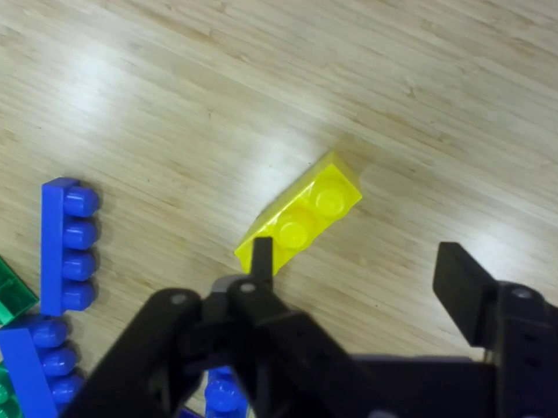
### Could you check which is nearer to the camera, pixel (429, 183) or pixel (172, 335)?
Pixel (172, 335).

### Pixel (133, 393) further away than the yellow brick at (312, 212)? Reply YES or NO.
NO.

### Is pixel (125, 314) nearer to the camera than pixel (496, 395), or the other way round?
Pixel (496, 395).

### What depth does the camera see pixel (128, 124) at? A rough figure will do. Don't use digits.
Thirty-seven centimetres.

